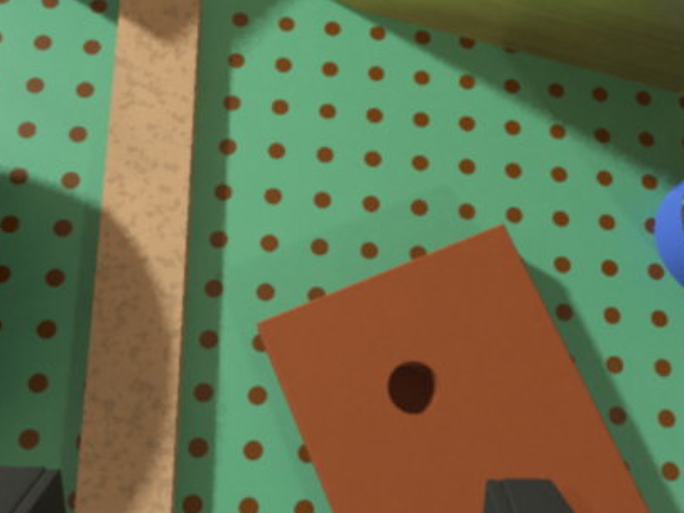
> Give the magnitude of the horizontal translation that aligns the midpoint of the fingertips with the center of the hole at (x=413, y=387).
0.05 metres
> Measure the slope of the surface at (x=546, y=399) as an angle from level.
0°
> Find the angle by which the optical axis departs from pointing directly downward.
17°
